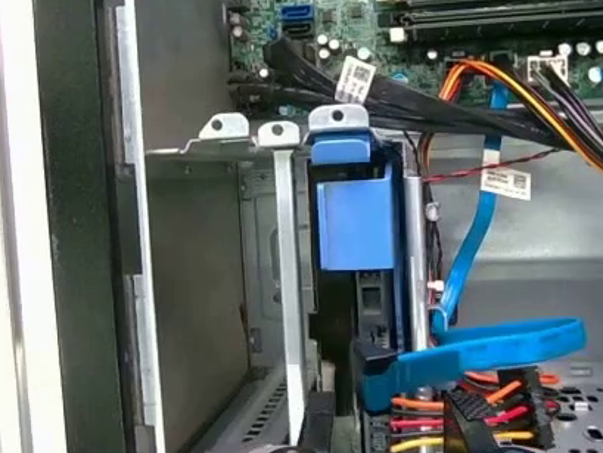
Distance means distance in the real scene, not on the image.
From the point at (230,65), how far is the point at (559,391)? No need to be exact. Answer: 24cm
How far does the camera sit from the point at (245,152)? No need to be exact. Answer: 20cm
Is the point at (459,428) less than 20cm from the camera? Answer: Yep
